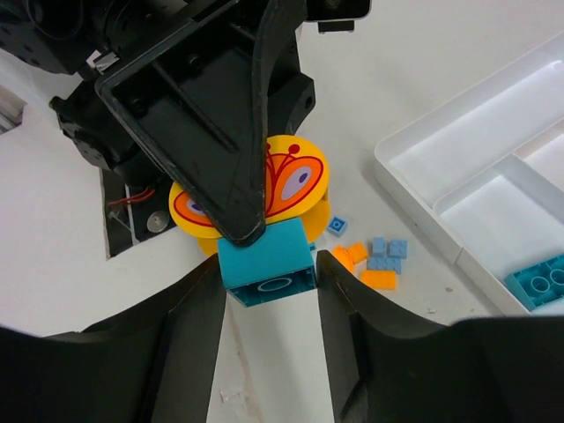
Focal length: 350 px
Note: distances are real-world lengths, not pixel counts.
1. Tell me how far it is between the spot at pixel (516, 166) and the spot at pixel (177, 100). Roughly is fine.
13 inches.
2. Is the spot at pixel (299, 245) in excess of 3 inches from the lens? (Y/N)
Y.
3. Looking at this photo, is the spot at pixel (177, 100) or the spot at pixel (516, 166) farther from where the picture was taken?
The spot at pixel (516, 166).
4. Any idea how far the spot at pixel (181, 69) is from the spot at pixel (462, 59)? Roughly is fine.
16 inches.
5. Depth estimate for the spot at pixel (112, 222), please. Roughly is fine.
18 inches.
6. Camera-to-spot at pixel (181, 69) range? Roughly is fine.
6 inches.
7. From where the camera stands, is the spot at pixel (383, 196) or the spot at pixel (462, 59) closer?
The spot at pixel (383, 196).
